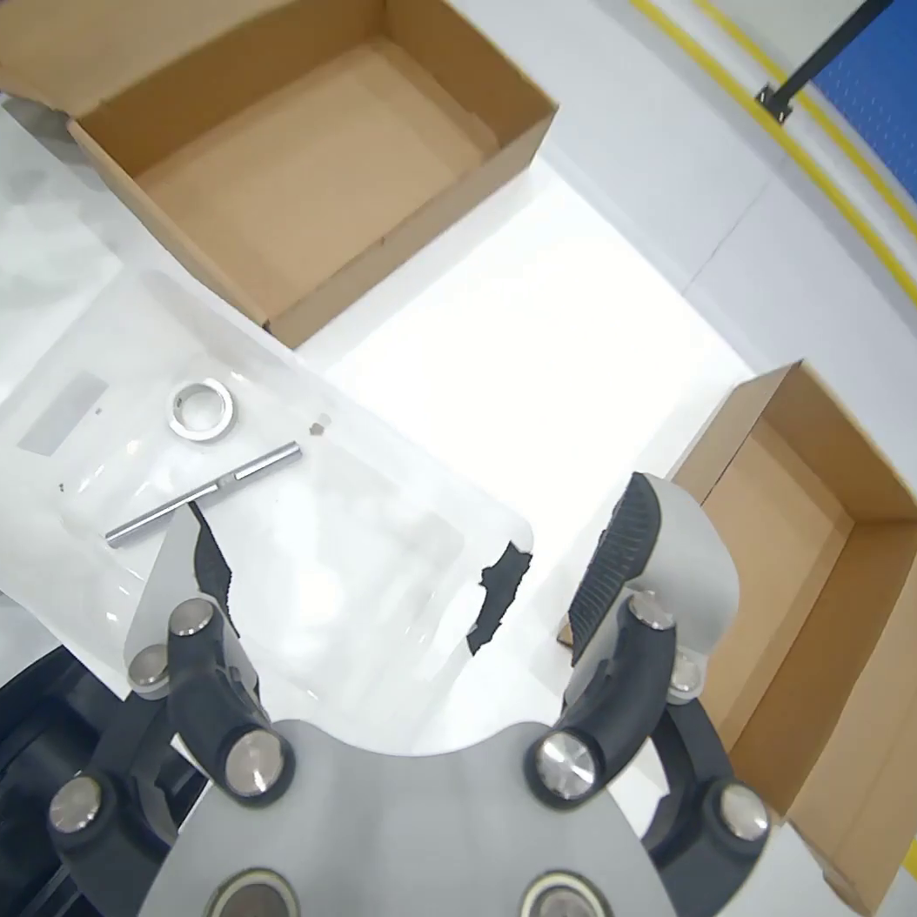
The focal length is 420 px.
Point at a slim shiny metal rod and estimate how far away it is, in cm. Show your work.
Location: (286, 454)
Edges: (105, 539), (299, 448)
Size in the image = sqrt((299 - 105)**2 + (539 - 448)**2) = 214 px
True size ~ 15.1 cm
Depth = focal length * true size / size in the image = 420 * 15.1 / 214 = 29.6 cm
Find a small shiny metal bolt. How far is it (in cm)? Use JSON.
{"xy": [77, 802], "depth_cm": 6.2}
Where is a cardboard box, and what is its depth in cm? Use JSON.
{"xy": [290, 144], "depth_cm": 36.8}
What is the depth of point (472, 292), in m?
0.384
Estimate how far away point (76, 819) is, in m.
0.060
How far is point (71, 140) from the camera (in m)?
0.335
